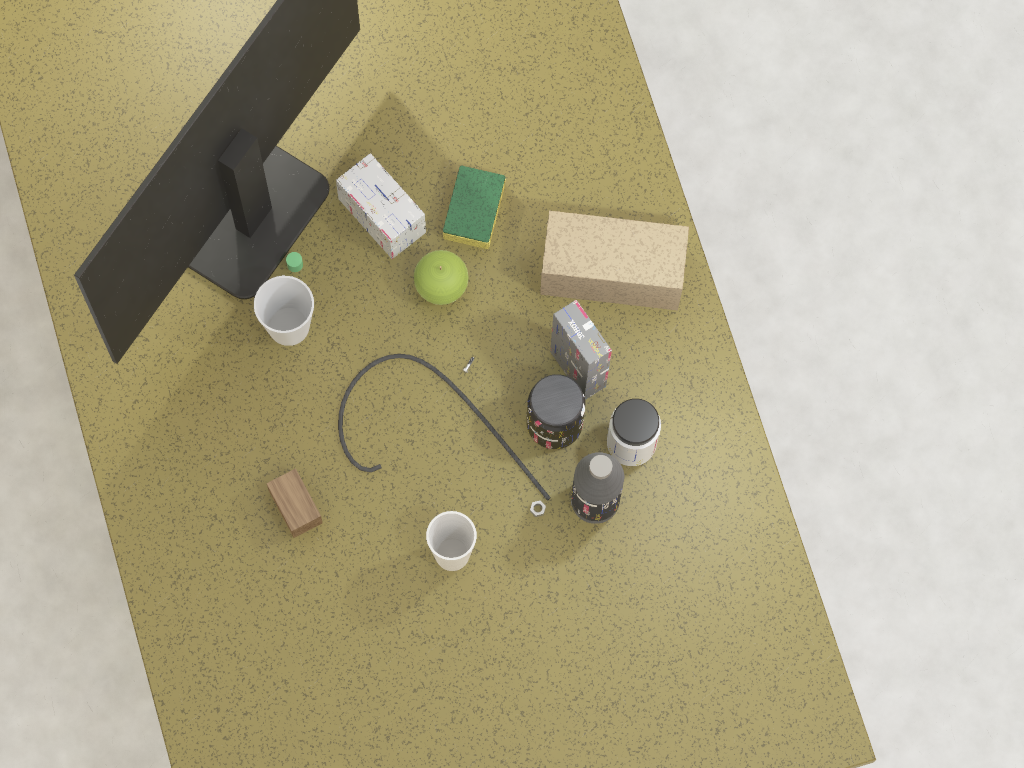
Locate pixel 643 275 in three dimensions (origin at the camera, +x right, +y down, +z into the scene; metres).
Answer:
(0.182, -0.150, 3.742)

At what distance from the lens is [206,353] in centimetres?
380.5

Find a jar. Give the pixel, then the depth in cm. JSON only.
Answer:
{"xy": [555, 411], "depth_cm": 366.3}

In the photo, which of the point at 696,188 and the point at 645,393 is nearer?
the point at 645,393

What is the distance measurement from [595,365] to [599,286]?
163mm

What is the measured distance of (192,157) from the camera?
348.8cm

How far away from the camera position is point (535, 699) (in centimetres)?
367.1

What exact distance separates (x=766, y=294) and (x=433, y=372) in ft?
3.010

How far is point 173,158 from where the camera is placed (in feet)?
11.224

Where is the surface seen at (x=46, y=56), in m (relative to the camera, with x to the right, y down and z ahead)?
(-0.676, -0.476, 3.930)

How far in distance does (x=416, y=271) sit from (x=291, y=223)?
20.4cm

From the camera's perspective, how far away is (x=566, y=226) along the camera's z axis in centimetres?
376.2

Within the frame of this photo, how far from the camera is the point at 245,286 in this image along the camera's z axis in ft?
12.544

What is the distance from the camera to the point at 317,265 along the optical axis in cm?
384.4

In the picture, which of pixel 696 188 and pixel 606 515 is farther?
pixel 696 188

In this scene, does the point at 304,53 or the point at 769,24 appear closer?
the point at 304,53

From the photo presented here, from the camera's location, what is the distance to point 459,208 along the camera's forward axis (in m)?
3.835

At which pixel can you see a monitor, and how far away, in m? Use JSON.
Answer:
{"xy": [223, 178], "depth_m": 3.651}

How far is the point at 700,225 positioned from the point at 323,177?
0.911 meters
